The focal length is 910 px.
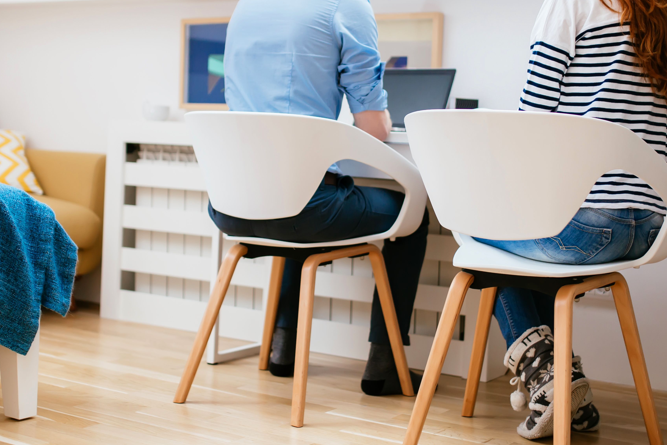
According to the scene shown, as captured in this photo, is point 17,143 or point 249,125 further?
point 17,143

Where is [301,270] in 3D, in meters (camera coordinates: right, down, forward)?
(-0.09, 0.14, 2.63)

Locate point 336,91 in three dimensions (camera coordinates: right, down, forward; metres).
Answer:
(0.01, -0.34, 2.32)

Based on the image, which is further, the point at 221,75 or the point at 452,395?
the point at 221,75

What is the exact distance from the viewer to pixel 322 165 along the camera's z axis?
81.6 inches

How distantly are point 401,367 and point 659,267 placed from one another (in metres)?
0.88

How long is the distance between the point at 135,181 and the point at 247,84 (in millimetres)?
1159

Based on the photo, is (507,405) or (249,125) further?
(507,405)

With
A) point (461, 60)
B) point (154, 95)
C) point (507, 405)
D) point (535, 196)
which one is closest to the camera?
point (535, 196)

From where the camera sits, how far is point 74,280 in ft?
8.58

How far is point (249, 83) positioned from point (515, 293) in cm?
84

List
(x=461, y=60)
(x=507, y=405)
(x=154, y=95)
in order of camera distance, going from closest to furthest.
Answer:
(x=507, y=405)
(x=461, y=60)
(x=154, y=95)

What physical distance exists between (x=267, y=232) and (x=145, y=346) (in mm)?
920

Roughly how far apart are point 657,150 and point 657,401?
0.96 m

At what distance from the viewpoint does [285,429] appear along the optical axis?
208cm

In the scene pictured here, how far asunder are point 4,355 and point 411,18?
6.10 ft

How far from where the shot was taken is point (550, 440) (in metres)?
2.08

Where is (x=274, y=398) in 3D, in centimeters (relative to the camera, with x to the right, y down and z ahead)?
(-15, 45, 236)

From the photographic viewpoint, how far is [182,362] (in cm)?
272

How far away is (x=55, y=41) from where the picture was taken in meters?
4.13

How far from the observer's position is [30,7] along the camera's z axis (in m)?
4.20

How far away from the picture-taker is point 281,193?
2089 mm

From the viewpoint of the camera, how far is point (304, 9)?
2.22 m
